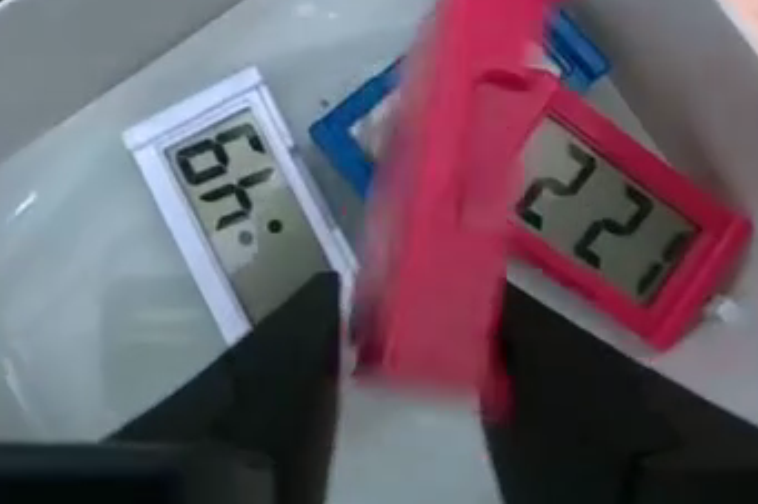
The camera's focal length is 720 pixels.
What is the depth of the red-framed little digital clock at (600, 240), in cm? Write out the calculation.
True size ≈ 3.4 cm
Edge pixels: (569, 286), (659, 159)
Size in the image = √((659 − 569)² + (286 − 159)²) = 156 px
Depth = focal length × true size ÷ size in the image = 720 × 3.4 ÷ 156 = 15.7 cm
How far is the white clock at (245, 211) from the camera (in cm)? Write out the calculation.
True size ≈ 3.5 cm
Edge pixels: (177, 247), (310, 179)
Size in the image = √((310 − 177)² + (247 − 179)²) = 149 px
Depth = focal length × true size ÷ size in the image = 720 × 3.5 ÷ 149 = 16.9 cm
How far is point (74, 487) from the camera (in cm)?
3.5
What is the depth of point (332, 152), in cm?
17.0
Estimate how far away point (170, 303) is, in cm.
17.1
